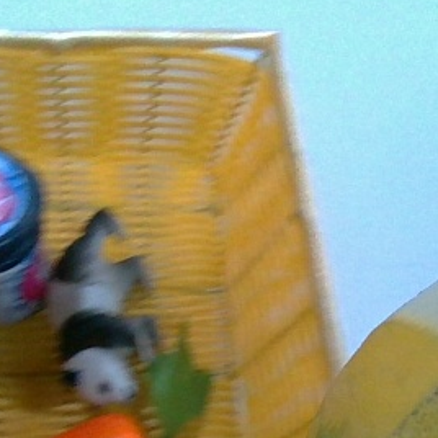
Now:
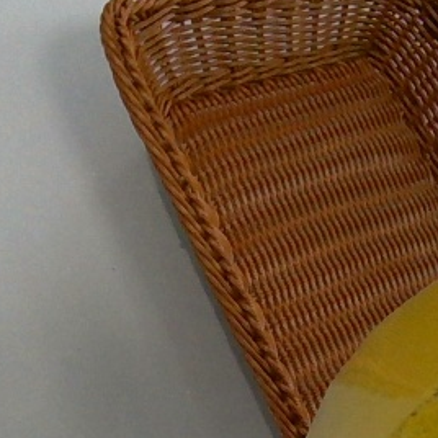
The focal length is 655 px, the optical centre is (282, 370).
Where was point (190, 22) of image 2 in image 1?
out of view
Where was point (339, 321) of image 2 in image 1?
out of view
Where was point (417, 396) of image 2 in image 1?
moved
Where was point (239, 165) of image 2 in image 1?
out of view
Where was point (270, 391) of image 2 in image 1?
out of view
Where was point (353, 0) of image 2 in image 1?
out of view
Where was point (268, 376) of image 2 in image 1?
out of view
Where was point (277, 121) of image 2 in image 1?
out of view
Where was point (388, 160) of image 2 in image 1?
out of view
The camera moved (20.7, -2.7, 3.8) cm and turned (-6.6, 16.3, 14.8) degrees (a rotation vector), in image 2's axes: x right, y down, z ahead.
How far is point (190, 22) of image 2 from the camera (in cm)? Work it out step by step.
Match in image 1: out of view, so can't triangulate
Depth: about 38.0 cm
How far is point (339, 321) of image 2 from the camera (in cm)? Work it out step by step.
Match in image 1: out of view, so can't triangulate
Depth: about 39.3 cm
